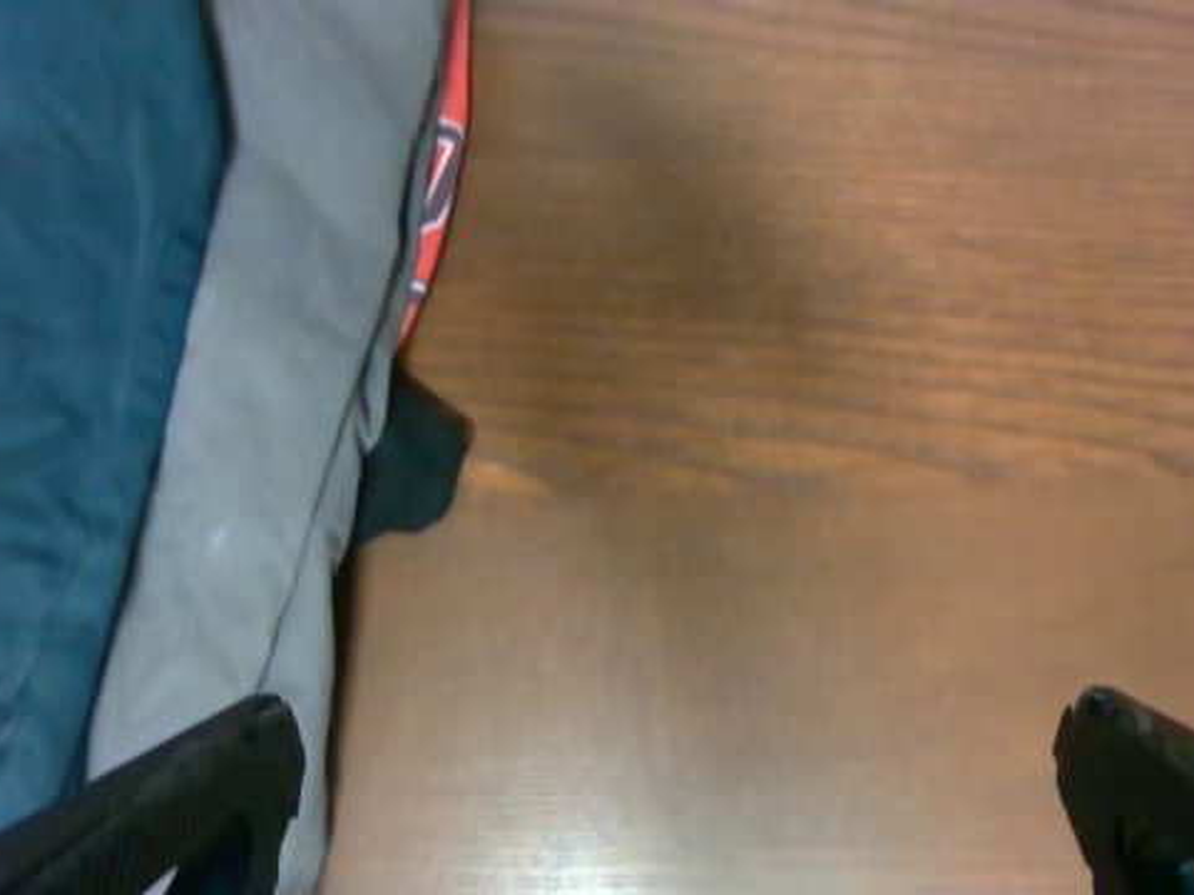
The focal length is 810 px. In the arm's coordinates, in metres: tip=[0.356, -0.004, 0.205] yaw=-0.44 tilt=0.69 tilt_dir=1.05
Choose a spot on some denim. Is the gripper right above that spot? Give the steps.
Denim: at (48, 95)
Going straight down, the gripper lands at: (642, 671)
Offset right in the picture ≈ -0.215 m
Offset up in the picture ≈ 0.195 m
Picture right, in the arm's axes = (cos(yaw), sin(yaw)) = (cos(-0.44), sin(-0.44)) = (0.905, -0.426)
Picture up, in the arm's axes = (-sin(yaw), cos(yaw)) = (0.426, 0.905)
Move = offset right * picture right + offset up * picture up = -0.215 * (0.905, -0.426) + 0.195 * (0.426, 0.905) = (-0.112, 0.268) m
Goal = tip + move = (0.356, -0.004) + (-0.112, 0.268) = (0.244, 0.264) m
Length of the move = sqrt((-0.112)^2 + 0.268^2) = 0.290 m
Lined up (within 0.02 m)? 0.290 >= 0.02, so no
